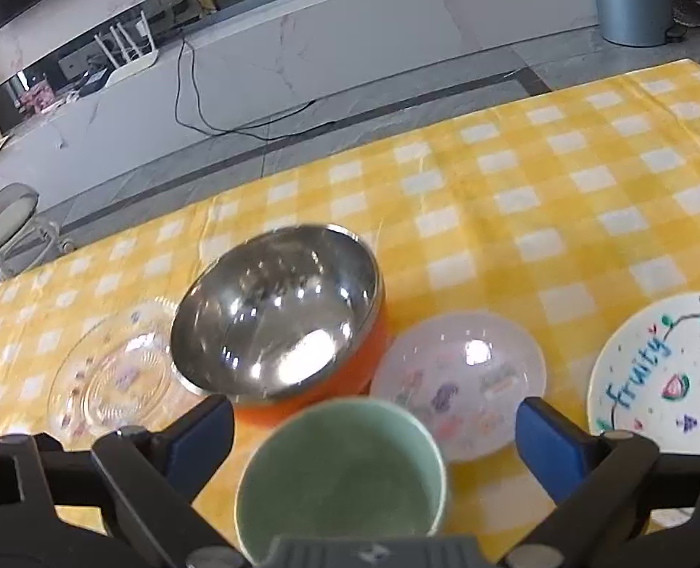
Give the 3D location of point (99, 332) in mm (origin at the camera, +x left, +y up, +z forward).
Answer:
(211, -41, 424)

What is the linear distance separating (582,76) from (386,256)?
113.6 cm

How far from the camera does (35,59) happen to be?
1.604 metres

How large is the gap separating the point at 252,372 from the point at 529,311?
16.3cm

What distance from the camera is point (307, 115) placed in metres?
1.514

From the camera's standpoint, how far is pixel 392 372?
11.80 inches

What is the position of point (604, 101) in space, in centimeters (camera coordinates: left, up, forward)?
(-22.9, 16.5, 43.5)

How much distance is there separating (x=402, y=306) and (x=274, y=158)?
1135 millimetres

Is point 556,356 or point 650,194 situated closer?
point 556,356

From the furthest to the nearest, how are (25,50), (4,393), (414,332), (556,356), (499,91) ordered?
(25,50), (499,91), (4,393), (414,332), (556,356)

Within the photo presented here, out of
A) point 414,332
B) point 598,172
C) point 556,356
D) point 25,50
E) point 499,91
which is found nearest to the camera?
point 556,356

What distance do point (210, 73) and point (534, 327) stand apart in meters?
1.445

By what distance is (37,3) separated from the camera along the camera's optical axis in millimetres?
1398

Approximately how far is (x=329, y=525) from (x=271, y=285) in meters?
0.141

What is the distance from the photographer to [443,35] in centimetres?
144.4

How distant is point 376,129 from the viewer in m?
1.337

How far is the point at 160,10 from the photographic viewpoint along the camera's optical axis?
1.543 metres

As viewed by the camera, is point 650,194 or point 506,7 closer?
point 650,194

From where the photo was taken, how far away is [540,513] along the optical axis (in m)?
0.222

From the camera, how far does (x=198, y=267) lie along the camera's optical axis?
449 millimetres

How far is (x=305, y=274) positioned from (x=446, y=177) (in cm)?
17.3

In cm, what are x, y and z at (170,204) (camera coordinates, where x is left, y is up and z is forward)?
(48.9, 21.4, 141.9)

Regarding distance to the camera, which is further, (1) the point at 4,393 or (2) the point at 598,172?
(1) the point at 4,393
